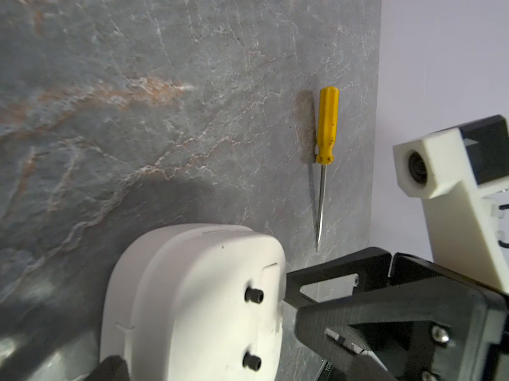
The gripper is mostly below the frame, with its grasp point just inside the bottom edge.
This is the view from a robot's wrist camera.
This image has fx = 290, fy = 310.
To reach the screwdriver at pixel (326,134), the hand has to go right.
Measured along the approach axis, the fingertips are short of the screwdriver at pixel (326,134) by 0.21 m.
